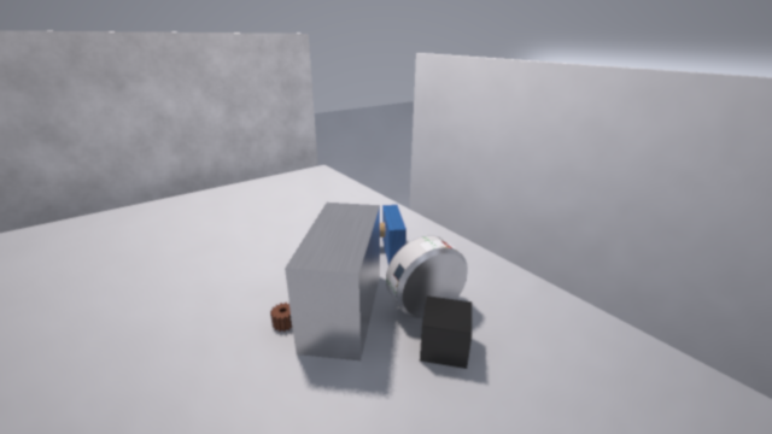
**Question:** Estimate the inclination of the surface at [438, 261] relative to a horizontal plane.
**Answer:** 89 deg

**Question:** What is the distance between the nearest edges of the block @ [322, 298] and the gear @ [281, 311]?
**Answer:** 0.5 inches

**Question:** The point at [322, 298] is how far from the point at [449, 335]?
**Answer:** 4.5 inches

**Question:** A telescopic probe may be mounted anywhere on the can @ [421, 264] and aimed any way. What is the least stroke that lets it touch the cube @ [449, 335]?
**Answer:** 0.4 inches

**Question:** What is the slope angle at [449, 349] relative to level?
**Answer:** 90 deg

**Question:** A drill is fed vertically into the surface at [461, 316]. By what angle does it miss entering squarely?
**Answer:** 0 deg

